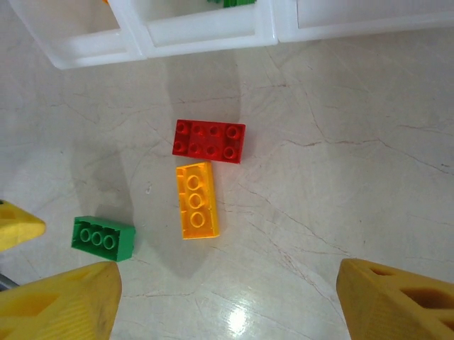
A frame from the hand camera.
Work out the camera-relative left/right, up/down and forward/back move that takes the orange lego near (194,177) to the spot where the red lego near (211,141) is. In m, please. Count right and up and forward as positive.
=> [0.016, 0.030, -0.017]
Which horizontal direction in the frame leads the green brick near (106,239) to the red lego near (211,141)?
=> right
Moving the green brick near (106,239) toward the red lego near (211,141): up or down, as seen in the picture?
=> up
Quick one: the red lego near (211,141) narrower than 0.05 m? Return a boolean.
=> True
